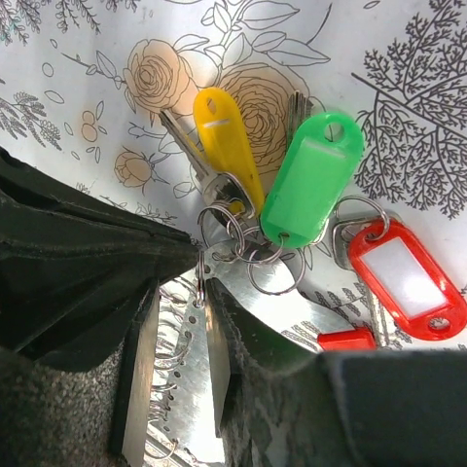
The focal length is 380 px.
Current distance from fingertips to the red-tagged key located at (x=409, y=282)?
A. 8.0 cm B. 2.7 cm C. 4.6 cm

A.

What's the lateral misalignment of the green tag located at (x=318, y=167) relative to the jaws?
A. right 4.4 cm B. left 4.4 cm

A.

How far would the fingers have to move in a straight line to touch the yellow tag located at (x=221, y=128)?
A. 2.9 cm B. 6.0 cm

B.

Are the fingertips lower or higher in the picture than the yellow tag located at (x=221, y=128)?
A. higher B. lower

B.

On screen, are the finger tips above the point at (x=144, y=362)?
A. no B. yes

B.

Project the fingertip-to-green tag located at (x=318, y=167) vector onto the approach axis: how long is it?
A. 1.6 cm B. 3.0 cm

A.

